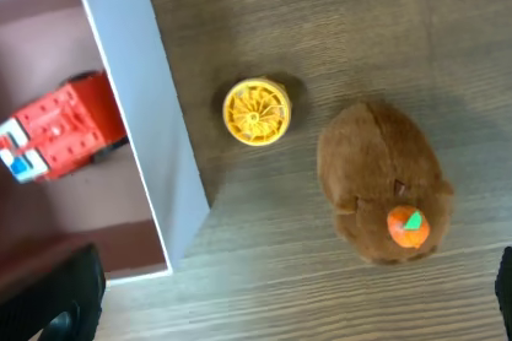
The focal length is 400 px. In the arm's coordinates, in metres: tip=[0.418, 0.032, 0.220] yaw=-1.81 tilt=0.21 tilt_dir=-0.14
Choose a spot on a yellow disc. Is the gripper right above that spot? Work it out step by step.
Yellow disc: pixel (256, 111)
Spot straight below the gripper: (310, 100)
Gap right in the image ≈ -0.041 m
Gap up in the image ≈ -0.005 m
Image right, in the arm's axes = (cos(yaw), sin(yaw)) = (cos(-1.81), sin(-1.81)) = (-0.237, -0.972)
Image up, in the arm's axes = (-sin(yaw), cos(yaw)) = (0.972, -0.237)
Move = gap right × image right + gap up × image up = -0.041 × (-0.237, -0.972) + (-0.005) × (0.972, -0.237) = (0.005, 0.041) m
Goal = tip + move = (0.418, 0.032) + (0.005, 0.041) = (0.423, 0.073) m
Length of the move = √(0.005² + 0.041²) = 0.041 m
Lined up (within 0.02 m)? 0.041 ≥ 0.02, so no
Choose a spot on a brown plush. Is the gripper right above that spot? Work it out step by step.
Brown plush: pixel (384, 184)
Spot straight below the gripper: (310, 100)
Gap right in the image ≈ 0.044 m
Gap up in the image ≈ -0.032 m
Image right, in the arm's axes = (cos(yaw), sin(yaw)) = (cos(-1.81), sin(-1.81)) = (-0.237, -0.972)
Image up, in the arm's axes = (-sin(yaw), cos(yaw)) = (0.972, -0.237)
Move = gap right × image right + gap up × image up = 0.044 × (-0.237, -0.972) + (-0.032) × (0.972, -0.237) = (-0.042, -0.035) m
Goal = tip + move = (0.418, 0.032) + (-0.042, -0.035) = (0.376, -0.003) m
Length of the move = √((-0.042)² + (-0.035)²) = 0.055 m
Lined up (within 0.02 m)? 0.055 ≥ 0.02, so no
